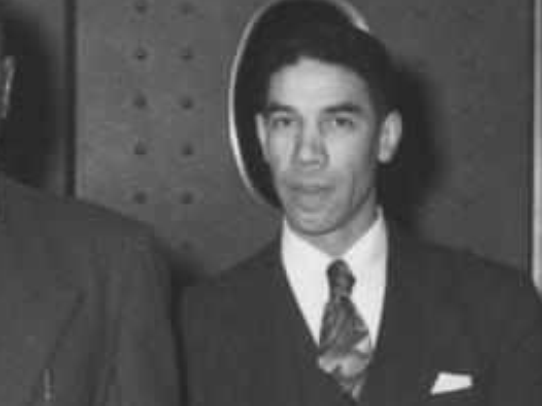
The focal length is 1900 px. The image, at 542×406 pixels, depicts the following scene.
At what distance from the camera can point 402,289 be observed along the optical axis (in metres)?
3.00

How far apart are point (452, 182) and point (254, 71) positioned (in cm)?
48

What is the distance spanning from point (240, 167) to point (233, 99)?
0.46 ft

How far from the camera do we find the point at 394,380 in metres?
2.91

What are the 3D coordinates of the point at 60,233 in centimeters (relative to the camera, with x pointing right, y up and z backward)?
(-30, -4, -274)

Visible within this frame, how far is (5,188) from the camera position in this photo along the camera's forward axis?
2.78 meters

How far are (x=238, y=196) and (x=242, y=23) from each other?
1.15ft

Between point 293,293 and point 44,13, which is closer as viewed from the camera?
point 293,293

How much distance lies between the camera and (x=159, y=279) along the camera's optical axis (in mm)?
2785

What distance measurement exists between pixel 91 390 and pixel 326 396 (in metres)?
0.41

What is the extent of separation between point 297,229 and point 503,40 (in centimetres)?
115

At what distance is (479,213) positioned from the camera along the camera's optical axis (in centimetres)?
401

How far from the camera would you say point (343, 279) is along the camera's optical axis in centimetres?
299

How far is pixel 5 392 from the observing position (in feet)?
8.40

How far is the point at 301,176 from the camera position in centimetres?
299

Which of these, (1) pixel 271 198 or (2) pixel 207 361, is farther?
(1) pixel 271 198

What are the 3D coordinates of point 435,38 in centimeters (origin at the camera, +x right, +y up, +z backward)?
(34, 34, -398)

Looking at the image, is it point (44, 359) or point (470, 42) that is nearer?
point (44, 359)

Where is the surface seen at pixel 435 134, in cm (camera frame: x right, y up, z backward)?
(34, 14, -399)

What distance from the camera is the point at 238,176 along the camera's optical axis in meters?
3.90

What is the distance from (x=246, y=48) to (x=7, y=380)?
1.47 metres
